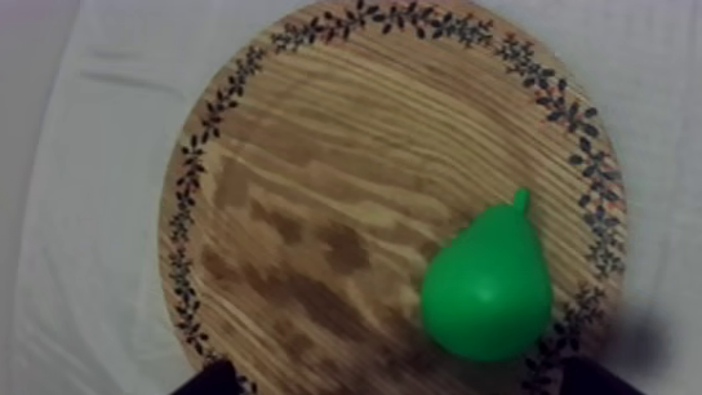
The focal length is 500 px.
What's the z-distance of the pear from the camera?
=> about 23.1 cm
How wide is the pear, for grasping purposes?
=> about 6.7 cm
